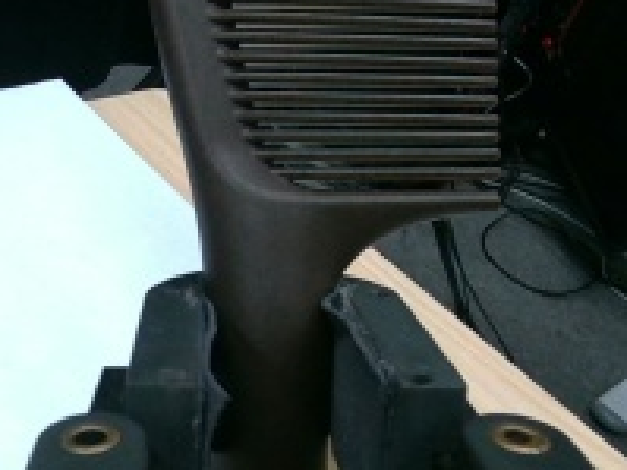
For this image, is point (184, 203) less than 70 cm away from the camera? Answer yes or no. yes
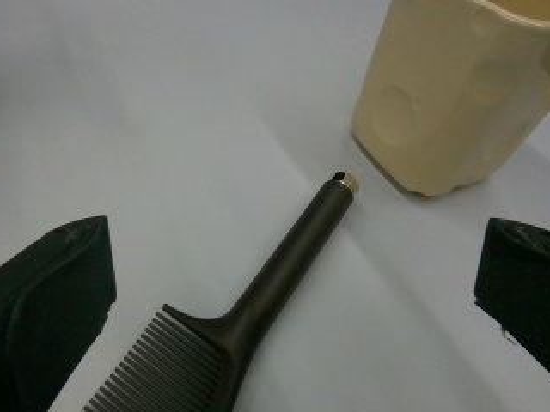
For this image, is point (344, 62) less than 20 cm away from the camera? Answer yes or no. no
